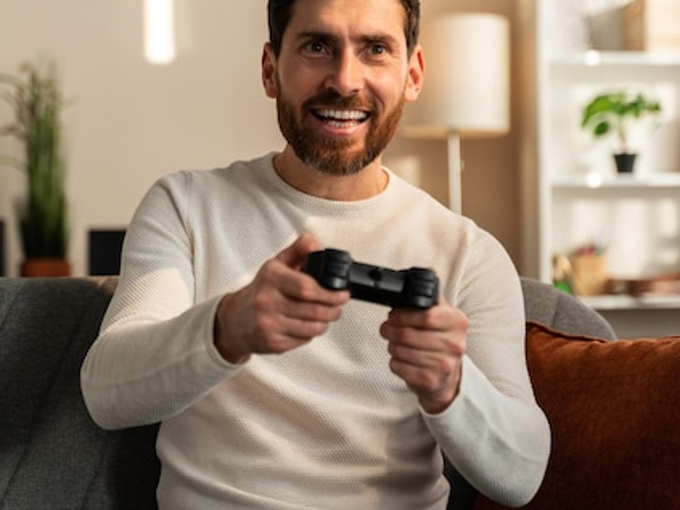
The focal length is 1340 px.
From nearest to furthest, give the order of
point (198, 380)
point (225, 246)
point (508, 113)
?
point (198, 380) → point (225, 246) → point (508, 113)

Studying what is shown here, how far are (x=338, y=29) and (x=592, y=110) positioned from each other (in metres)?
2.66

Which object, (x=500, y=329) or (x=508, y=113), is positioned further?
(x=508, y=113)

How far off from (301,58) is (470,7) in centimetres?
292

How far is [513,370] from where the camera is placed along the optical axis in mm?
1656

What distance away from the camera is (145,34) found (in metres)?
4.47

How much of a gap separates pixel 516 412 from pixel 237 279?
392 millimetres

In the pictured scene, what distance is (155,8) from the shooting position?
448 centimetres

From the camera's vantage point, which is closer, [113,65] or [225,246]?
[225,246]

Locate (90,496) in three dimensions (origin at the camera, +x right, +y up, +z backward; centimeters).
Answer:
(-33, -32, -179)

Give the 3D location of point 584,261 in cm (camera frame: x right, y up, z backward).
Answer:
(80, -2, -438)

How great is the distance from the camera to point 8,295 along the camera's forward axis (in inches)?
75.6

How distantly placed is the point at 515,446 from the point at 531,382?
0.27 metres

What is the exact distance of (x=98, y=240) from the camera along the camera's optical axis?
13.7 feet

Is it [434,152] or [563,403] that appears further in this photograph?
[434,152]

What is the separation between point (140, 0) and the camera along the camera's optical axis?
4474 mm

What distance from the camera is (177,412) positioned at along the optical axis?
1531mm

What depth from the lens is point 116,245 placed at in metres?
4.18

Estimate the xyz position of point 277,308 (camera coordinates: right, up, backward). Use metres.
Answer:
(-0.06, -0.05, -1.33)

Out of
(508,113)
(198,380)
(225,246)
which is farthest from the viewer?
(508,113)

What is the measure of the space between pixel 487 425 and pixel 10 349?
2.37 ft

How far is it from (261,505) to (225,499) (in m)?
0.05

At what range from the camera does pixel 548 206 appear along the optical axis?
4280mm
